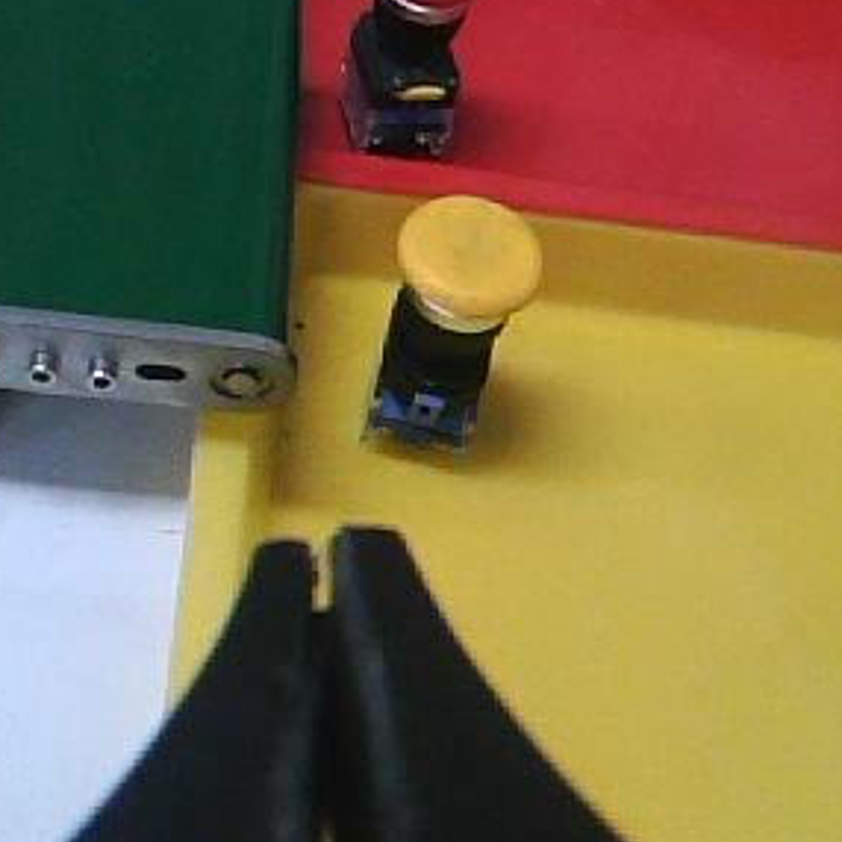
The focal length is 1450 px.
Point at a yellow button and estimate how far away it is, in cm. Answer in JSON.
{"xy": [469, 251], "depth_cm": 36.2}
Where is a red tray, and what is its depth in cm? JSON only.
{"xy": [778, 16], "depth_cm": 56.3}
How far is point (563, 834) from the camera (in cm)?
7.4
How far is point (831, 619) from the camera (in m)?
0.398
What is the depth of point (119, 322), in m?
0.340
